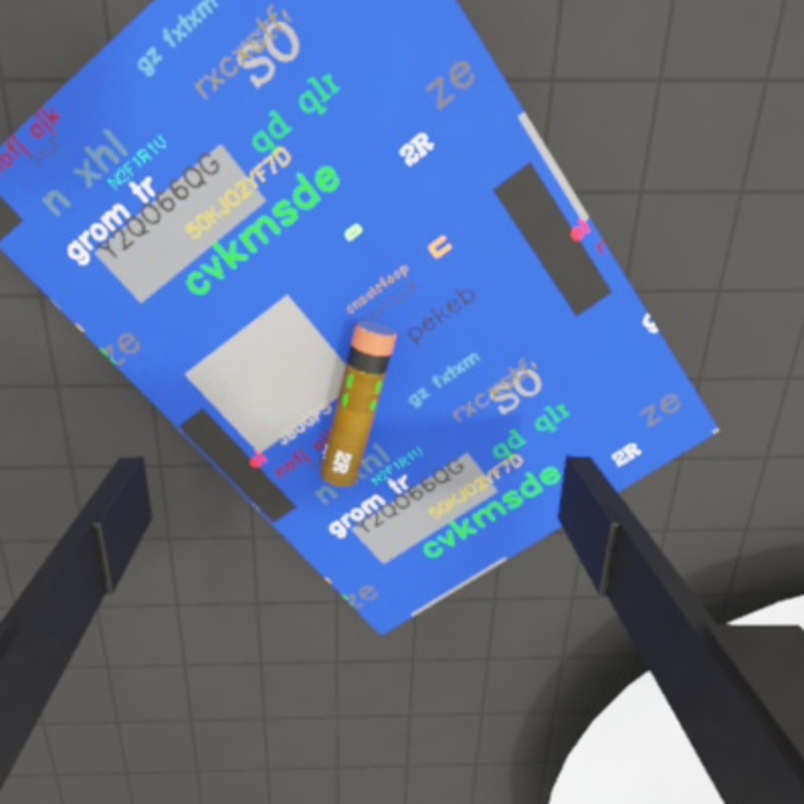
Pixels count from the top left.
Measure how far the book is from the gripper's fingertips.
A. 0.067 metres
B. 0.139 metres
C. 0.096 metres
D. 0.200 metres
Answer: A. 0.067 metres
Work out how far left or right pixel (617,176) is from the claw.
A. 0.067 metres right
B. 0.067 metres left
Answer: A. 0.067 metres right
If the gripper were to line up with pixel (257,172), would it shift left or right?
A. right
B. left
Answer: B. left
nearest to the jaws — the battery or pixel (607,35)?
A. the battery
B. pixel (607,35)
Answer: A. the battery
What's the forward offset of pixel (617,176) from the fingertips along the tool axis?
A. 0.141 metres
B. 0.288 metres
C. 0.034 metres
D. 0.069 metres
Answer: C. 0.034 metres
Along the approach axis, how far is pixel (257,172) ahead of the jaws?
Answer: 0.020 metres
